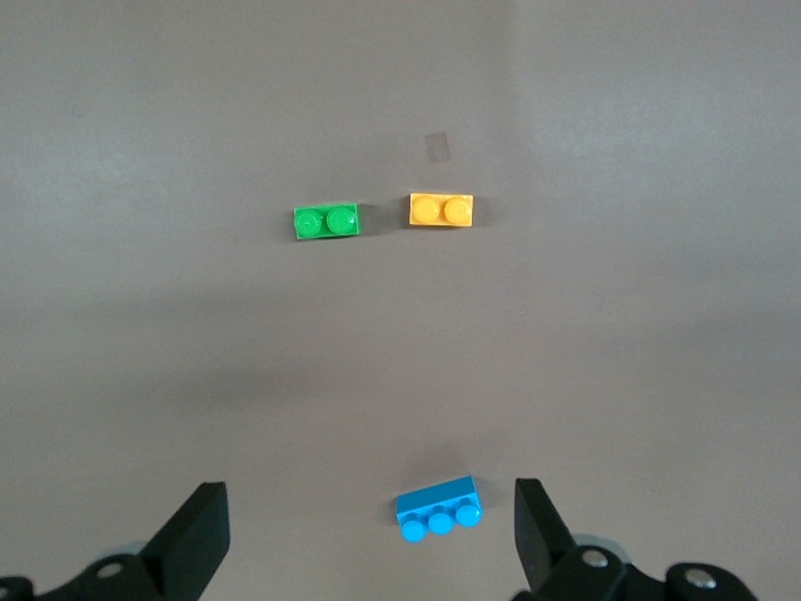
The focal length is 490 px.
Input: If the gripper must move toward the green brick near (327, 219), should it shift left or right in this view? Answer in JSON.
Output: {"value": "left"}
Input: Plotting raw top-origin pixel (x, y) centers on a standard y-up chart, which point sits nearer the chart's bottom, the small yellow two-stud plastic block near (432, 209) or the blue brick near (434, 507)? Answer in JSON.
Output: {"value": "the small yellow two-stud plastic block"}
